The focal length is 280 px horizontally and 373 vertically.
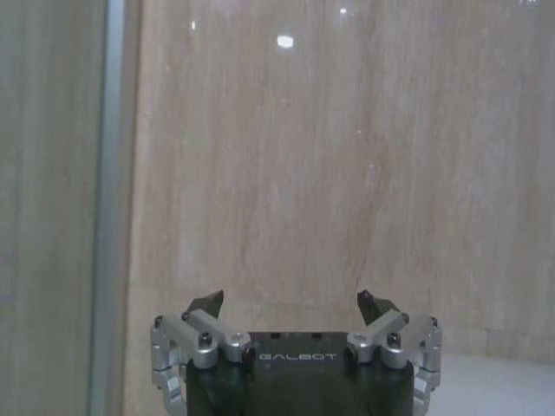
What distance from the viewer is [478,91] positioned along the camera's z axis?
44.4 centimetres

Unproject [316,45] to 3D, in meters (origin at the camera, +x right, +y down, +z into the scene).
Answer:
(0.059, -0.209, 0.454)

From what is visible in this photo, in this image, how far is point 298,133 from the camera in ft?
1.481

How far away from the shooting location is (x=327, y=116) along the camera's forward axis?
17.73 inches

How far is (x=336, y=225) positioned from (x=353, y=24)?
24.8 centimetres

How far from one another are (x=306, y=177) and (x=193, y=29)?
0.863ft

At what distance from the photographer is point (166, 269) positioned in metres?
0.452

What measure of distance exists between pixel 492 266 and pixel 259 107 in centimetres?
41.6

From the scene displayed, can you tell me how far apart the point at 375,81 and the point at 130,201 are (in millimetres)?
415

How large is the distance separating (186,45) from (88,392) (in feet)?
1.405

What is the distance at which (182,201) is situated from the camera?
0.455m

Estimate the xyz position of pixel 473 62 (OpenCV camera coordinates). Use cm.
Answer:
(31.3, -18.6, 44.5)

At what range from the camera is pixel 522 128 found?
440 millimetres

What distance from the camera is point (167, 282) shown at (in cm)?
45.1

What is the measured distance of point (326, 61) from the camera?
452mm

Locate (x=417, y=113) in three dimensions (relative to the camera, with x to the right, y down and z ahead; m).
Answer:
(0.221, -0.123, 0.446)

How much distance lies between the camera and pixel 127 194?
0.432 metres

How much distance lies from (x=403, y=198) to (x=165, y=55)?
1.389 ft
